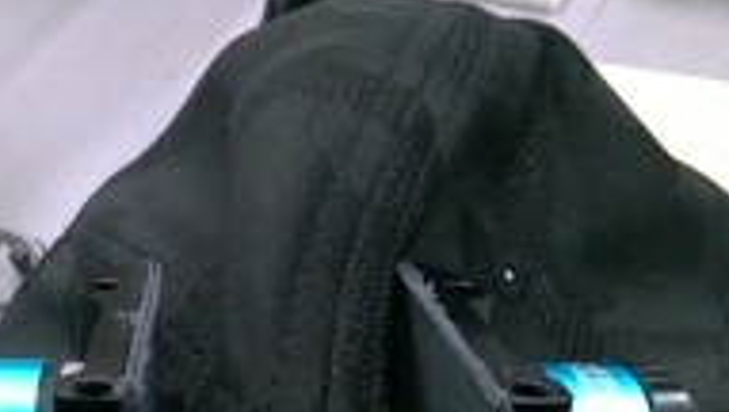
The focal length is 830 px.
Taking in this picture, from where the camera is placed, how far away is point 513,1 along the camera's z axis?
169.6 centimetres

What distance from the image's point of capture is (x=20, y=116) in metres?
1.599

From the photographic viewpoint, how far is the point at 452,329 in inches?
3.64

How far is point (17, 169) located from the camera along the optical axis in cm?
147.7

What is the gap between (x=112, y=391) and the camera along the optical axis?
0.072 m

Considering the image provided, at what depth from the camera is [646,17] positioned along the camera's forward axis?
65.27 inches

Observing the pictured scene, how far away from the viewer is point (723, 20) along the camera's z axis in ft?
5.353

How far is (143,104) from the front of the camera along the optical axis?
159.1 cm

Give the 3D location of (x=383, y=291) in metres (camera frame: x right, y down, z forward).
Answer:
(0.002, 0.012, 0.113)

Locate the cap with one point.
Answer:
(452, 139)

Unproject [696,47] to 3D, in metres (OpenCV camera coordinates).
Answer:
(0.549, -0.263, 1.587)
